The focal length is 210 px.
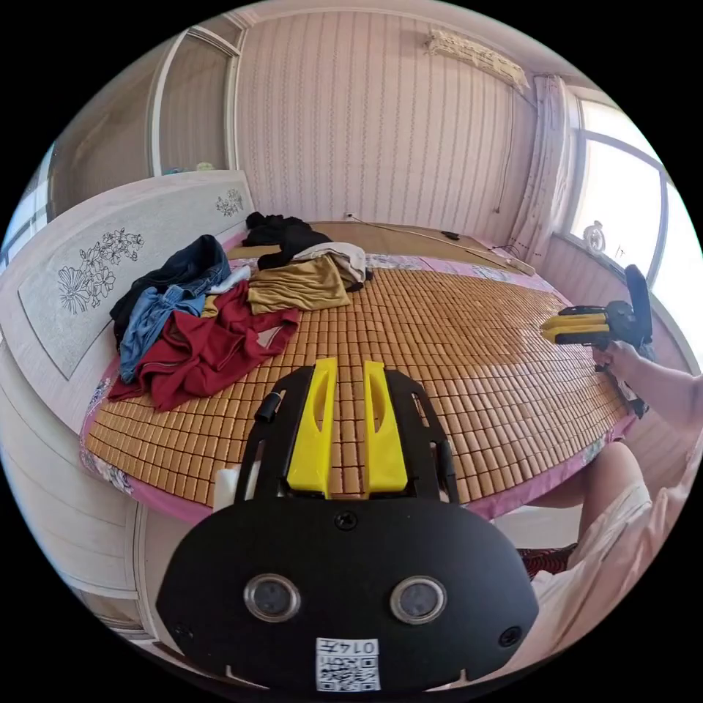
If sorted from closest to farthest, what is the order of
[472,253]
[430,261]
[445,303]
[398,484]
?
[398,484], [445,303], [430,261], [472,253]

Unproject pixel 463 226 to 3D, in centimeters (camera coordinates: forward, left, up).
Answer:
(151.3, -100.7, 121.6)

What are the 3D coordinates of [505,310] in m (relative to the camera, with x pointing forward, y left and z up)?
(0.622, -0.550, 0.175)

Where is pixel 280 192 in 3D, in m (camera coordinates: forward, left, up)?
(1.252, 0.583, 1.306)

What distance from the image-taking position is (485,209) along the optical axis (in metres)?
1.372

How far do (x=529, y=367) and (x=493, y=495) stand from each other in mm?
363

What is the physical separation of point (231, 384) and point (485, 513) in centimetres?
50.0

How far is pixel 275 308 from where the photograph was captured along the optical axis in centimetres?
52.0

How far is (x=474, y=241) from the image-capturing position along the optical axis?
53.78 inches

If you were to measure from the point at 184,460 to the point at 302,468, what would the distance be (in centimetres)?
35.1

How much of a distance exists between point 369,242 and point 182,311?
38.98 inches

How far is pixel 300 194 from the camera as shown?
4.223 feet

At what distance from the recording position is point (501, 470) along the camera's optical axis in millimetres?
262

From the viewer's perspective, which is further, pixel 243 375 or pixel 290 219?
pixel 290 219

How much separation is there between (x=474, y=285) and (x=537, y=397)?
0.548 metres

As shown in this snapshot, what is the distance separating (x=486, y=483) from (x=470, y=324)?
43.3 cm

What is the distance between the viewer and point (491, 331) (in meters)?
0.525

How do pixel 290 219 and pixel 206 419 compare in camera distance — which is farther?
pixel 290 219

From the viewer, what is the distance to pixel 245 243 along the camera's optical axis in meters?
0.981

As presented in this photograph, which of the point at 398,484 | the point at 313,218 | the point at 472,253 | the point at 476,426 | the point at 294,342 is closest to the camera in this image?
the point at 398,484

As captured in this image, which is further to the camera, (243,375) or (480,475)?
(243,375)

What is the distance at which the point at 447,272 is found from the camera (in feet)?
2.675

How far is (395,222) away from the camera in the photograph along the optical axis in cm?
151.3
